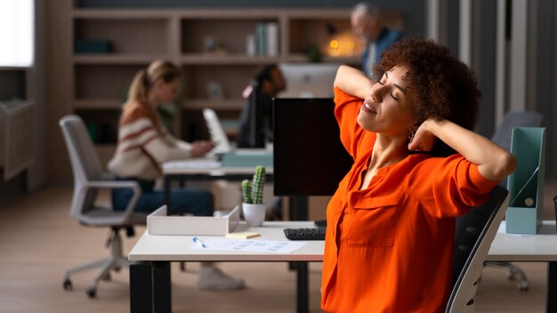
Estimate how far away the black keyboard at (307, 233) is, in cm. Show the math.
Endpoints: (284, 235), (325, 233)
Real size ≈ 12.4 cm
Apparent size = √((325 − 284)² + (235 − 233)²) = 41 px
Focal length ≈ 910 px
Distance = focal length × real size ÷ apparent size = 910 × 12.4 ÷ 41 = 275.2 cm
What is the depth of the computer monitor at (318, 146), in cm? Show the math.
Endpoints: (313, 98), (313, 196)
Real size ≈ 33.0 cm
Apparent size = 196 − 98 = 98 px
Distance = focal length × real size ÷ apparent size = 910 × 33.0 ÷ 98 = 306.4 cm
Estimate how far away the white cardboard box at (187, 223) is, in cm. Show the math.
Endpoints: (146, 220), (239, 220)
Real size ≈ 28.4 cm
Apparent size = 239 − 146 = 93 px
Distance = focal length × real size ÷ apparent size = 910 × 28.4 ÷ 93 = 277.9 cm
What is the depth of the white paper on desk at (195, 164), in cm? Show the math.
Endpoints: (162, 164), (221, 163)
Real size ≈ 31.1 cm
Apparent size = √((221 − 162)² + (164 − 163)²) = 59 px
Distance = focal length × real size ÷ apparent size = 910 × 31.1 ÷ 59 = 479.7 cm
